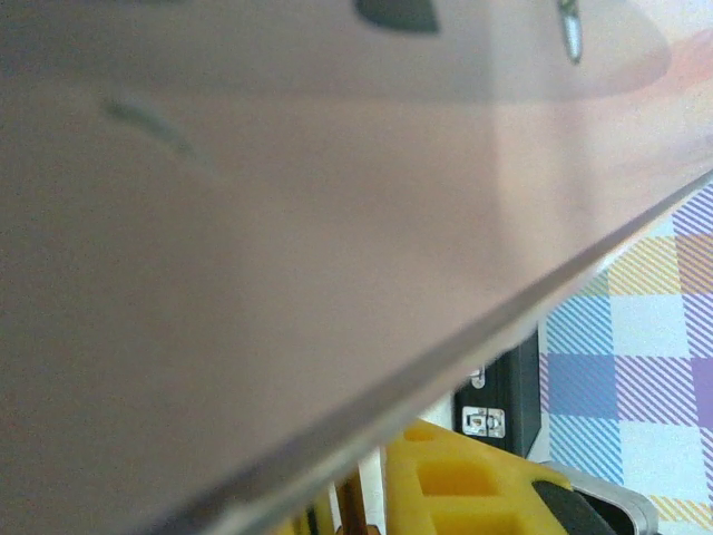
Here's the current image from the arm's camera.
### Pixel [613, 398] — depth? Tell me briefly.
Along the camera's viewing axis, pixel [613, 398] is 60.1 cm out.

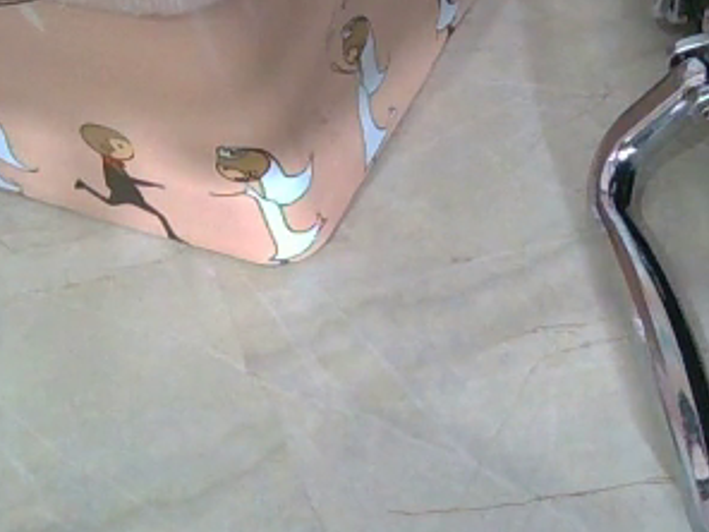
### Pixel [707, 82] — depth? Tell me briefly.
Along the camera's viewing axis, pixel [707, 82] is 18.8 cm out.

